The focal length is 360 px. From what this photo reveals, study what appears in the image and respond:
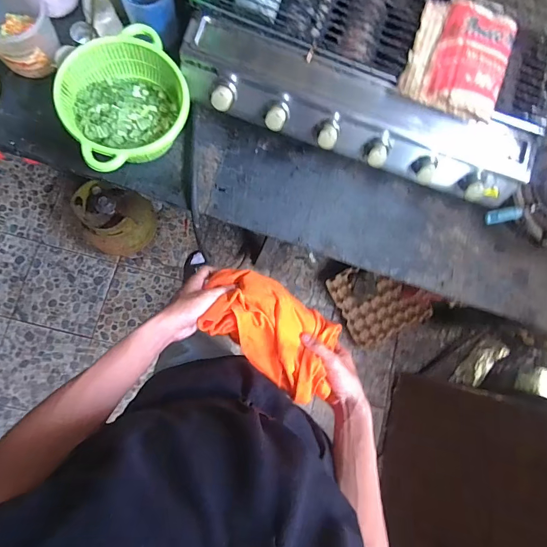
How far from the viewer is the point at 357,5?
76.0cm

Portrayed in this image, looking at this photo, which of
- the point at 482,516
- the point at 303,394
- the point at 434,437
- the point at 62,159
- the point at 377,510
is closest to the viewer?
the point at 377,510

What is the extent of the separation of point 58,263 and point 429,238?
51.69 inches

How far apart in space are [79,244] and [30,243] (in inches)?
6.76

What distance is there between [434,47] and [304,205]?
420mm

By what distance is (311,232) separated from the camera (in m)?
0.858

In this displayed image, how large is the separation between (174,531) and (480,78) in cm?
89.5

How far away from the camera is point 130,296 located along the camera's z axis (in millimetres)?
1403

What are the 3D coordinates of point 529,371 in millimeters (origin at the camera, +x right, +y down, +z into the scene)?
(1160, 443, 1623)

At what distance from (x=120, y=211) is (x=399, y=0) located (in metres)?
0.979

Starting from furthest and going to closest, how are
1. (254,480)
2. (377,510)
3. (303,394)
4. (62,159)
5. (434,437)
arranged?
(434,437), (62,159), (303,394), (377,510), (254,480)

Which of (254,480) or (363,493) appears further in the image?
(363,493)

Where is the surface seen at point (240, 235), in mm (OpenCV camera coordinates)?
(-136, -158, 1487)

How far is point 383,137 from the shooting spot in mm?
776

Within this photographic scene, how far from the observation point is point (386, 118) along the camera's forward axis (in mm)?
793

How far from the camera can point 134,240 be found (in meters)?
1.273

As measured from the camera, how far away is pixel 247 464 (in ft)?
0.961

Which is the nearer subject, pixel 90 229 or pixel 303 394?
pixel 303 394

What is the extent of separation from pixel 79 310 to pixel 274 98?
1.097 m

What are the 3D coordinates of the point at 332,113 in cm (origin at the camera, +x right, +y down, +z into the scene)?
(12.8, -35.0, 77.7)

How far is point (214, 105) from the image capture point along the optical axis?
2.411 feet

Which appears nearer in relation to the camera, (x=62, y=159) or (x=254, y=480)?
(x=254, y=480)

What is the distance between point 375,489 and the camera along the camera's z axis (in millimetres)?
477
